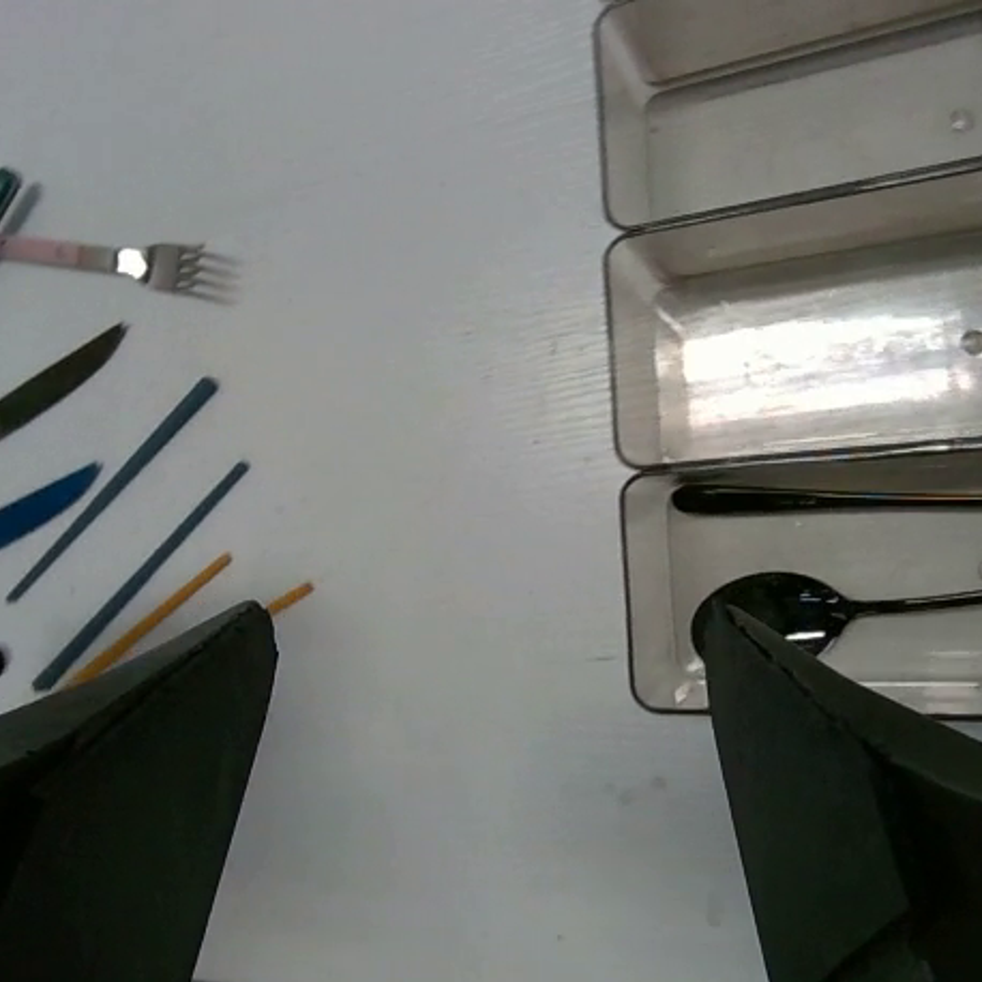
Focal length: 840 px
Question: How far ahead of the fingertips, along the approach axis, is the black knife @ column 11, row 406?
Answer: 26.4 centimetres in the pointing direction.

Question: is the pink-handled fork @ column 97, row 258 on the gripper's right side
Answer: no

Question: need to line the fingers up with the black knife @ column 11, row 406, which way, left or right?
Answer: Left, as far as I can tell.

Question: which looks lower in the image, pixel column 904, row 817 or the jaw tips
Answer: In the image, pixel column 904, row 817 appears lower than the jaw tips.

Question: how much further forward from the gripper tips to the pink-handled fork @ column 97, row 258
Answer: That'd be 30.4 centimetres.

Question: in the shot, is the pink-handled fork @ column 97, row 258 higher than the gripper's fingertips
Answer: Yes.

